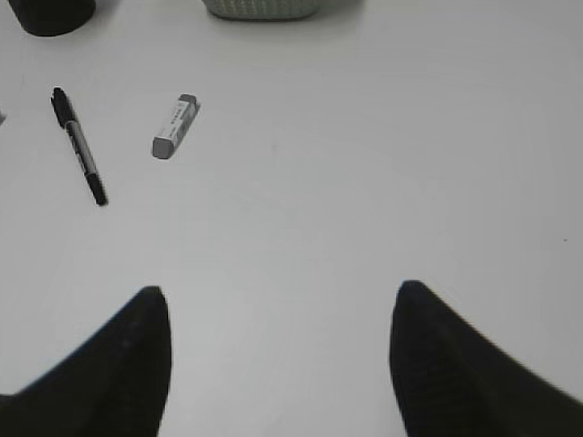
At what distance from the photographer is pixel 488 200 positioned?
39.4 centimetres

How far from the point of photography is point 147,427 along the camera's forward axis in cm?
10.4

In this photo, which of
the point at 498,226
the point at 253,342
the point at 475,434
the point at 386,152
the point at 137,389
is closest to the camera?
the point at 475,434

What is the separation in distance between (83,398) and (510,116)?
1.403 ft

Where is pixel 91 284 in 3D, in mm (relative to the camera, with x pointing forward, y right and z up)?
(375, -138, -46)

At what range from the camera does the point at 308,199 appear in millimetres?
404

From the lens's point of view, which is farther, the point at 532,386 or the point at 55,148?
the point at 55,148

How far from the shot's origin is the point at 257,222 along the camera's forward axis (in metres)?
0.40

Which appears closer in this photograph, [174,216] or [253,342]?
[253,342]

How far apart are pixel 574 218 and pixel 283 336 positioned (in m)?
0.22

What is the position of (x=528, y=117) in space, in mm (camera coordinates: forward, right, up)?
(436, 188, 80)

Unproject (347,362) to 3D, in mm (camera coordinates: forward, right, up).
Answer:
(335, 35, -88)

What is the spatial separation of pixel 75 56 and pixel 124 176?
0.16 metres

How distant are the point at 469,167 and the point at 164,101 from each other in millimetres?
260

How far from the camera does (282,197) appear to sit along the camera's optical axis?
0.41 metres

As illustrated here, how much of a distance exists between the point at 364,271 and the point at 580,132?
0.686ft

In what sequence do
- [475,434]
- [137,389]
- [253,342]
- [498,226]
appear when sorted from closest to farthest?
[475,434] < [137,389] < [253,342] < [498,226]

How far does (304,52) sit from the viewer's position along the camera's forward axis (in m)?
0.50

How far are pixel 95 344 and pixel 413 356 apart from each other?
0.06 metres

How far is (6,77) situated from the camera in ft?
1.64

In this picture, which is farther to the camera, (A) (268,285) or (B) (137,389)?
(A) (268,285)

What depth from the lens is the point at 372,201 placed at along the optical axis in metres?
0.40

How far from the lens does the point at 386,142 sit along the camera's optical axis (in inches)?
16.96
